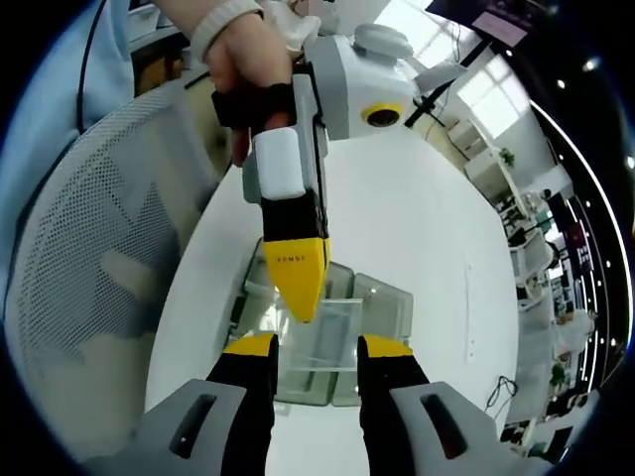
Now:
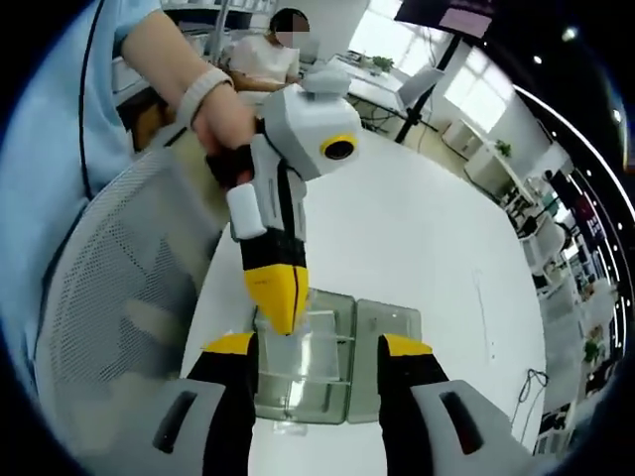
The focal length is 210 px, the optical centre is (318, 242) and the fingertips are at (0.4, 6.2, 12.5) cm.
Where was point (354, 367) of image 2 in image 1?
[345, 346]
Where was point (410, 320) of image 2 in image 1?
[402, 304]
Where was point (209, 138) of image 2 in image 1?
[228, 70]
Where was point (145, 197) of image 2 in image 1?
[142, 135]
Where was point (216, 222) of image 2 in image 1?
[214, 173]
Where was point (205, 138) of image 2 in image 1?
[222, 70]
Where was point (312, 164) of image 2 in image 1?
[347, 124]
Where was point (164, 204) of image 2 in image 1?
[160, 145]
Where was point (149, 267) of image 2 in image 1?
[134, 213]
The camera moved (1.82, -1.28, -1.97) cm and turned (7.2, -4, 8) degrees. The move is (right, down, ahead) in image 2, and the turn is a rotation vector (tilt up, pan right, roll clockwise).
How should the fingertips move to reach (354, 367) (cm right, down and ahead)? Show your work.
Same point in image 1: (345, 346)
Lens distortion: too large to triangulate
Depth by eye ≈ 21.9 cm
Right of the camera ≈ 4.4 cm
Down from the camera ≈ 15.1 cm
Offset = (right, down, depth) − fingertips = (4.4, 15.1, 21.9) − (0.4, 6.2, 12.5) = (4.0, 8.9, 9.4) cm
If I closed now, would that point be between the fingertips? no
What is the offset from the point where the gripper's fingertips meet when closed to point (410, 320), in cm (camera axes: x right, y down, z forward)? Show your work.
Same point in image 1: (402, 304)
Lens distortion: too large to triangulate
Depth by eye ≈ 27.6 cm
Right of the camera ≈ 13.7 cm
Down from the camera ≈ 11.7 cm
Offset = (right, down, depth) − fingertips = (13.7, 11.7, 27.6) − (0.4, 6.2, 12.5) = (13.3, 5.5, 15.1) cm
If I closed now, would that point be between the fingertips? no
